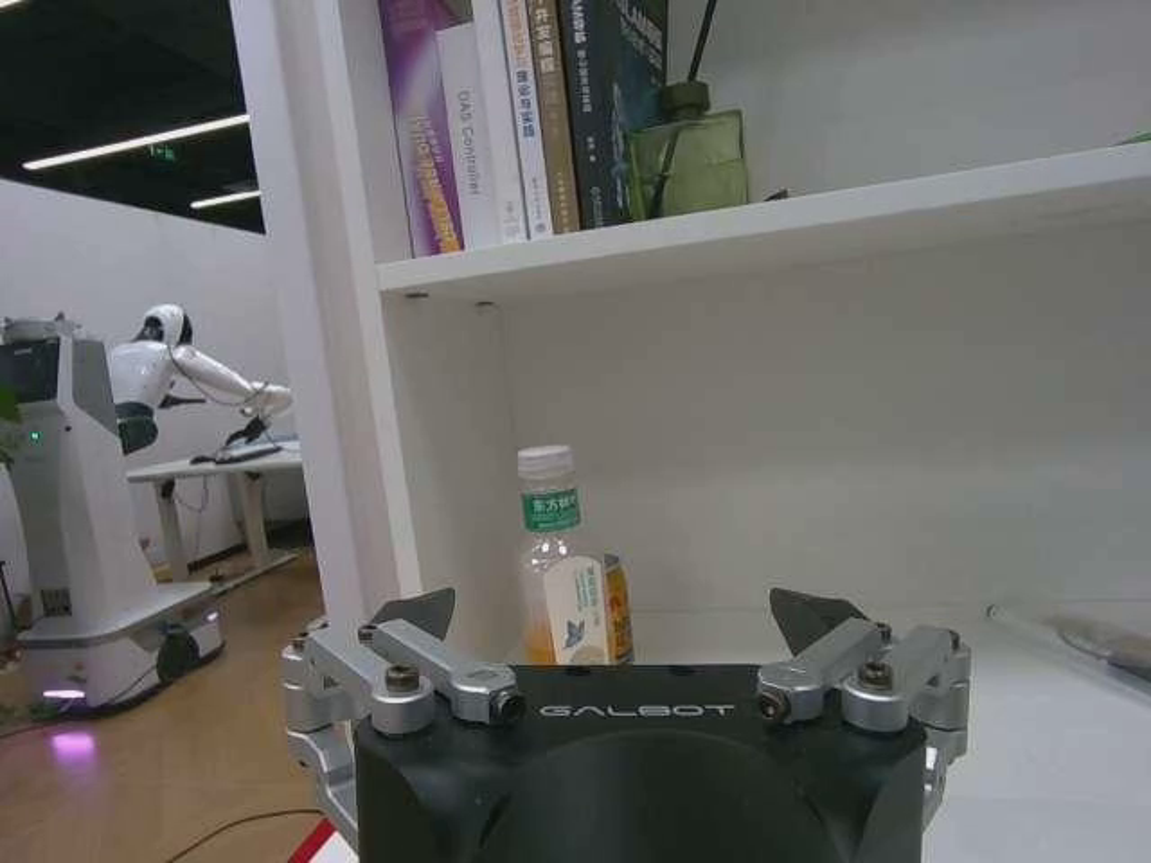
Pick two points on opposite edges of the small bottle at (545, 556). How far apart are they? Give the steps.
Physical span ≈ 5.3 cm
Edges: (518, 559), (591, 553)
Apparent span = √((591 - 518)² + (559 - 553)²) = 73 px
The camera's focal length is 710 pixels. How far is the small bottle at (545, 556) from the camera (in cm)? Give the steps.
Depth = focal length · physical span / apparent span = 710 · 5.3 / 73 = 51.5 cm
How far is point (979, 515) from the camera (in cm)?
63.8
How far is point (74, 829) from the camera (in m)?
1.75
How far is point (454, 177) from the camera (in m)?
0.53
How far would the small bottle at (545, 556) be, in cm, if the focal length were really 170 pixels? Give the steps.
Depth = focal length · physical span / apparent span = 170 · 5.3 / 73 = 12.3 cm
